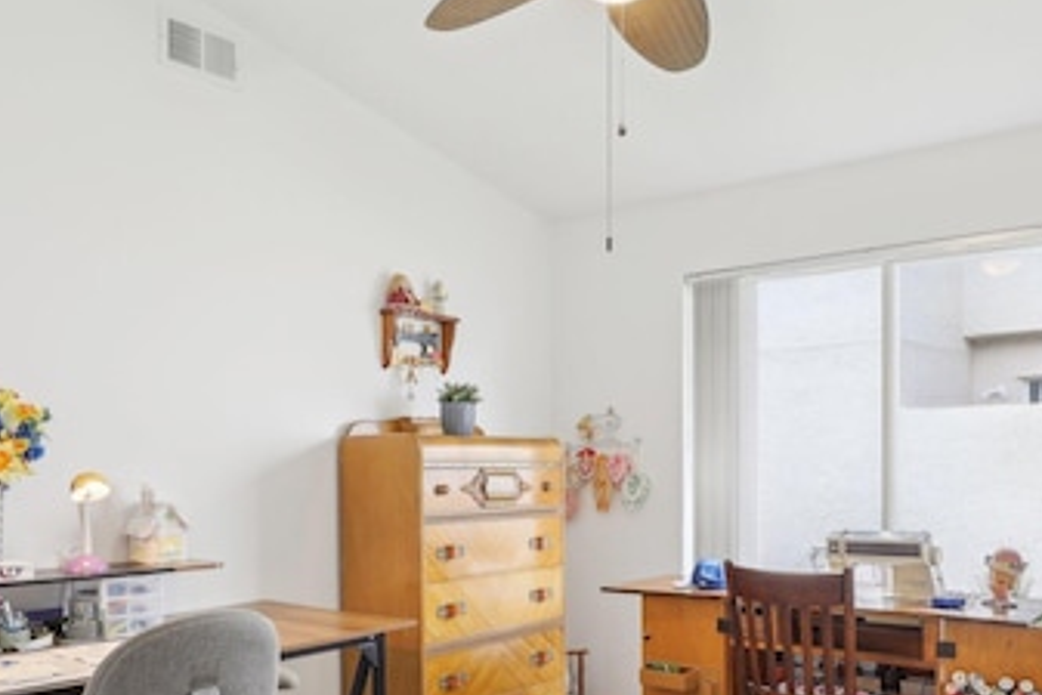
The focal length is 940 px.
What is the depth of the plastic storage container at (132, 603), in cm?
303.1
